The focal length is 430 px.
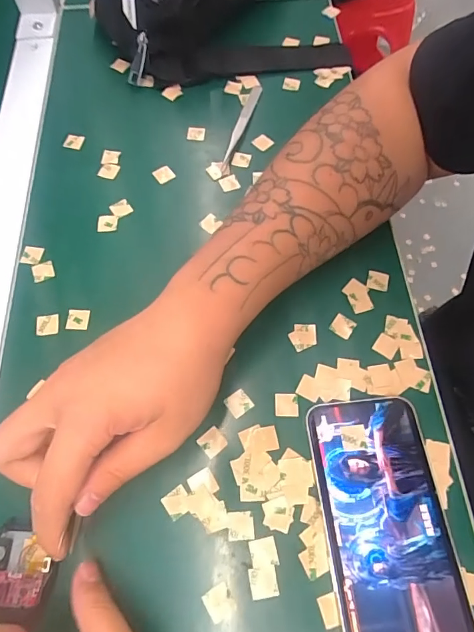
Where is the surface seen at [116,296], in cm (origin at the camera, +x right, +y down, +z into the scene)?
(-9.1, -1.5, 32.4)

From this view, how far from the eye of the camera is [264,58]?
1.411 feet

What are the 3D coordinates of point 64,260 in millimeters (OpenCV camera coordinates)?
(-136, -44, 337)

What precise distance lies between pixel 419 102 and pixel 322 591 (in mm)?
313

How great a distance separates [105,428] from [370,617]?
0.570 feet

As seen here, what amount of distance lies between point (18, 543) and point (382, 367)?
0.25 m

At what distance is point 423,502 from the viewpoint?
0.26 meters

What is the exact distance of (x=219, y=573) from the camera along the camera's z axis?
25.0cm

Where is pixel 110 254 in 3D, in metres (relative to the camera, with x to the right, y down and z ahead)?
(-0.100, -0.049, 0.341)

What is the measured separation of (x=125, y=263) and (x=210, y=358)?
14.2 cm

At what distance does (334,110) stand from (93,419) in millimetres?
249

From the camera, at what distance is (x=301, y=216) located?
271 millimetres

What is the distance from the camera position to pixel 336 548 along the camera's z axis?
24.8cm

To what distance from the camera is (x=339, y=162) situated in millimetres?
280

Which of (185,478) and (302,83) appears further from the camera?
(302,83)

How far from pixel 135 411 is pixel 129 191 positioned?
0.22 meters

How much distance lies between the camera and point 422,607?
0.24 metres

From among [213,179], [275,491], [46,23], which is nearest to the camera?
[275,491]

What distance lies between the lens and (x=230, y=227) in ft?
0.89

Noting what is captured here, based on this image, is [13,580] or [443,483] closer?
[13,580]

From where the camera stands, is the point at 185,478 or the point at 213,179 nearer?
the point at 185,478

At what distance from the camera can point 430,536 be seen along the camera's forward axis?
25.1 cm

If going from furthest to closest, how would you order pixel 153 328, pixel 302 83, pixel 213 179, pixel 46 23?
pixel 46 23
pixel 302 83
pixel 213 179
pixel 153 328
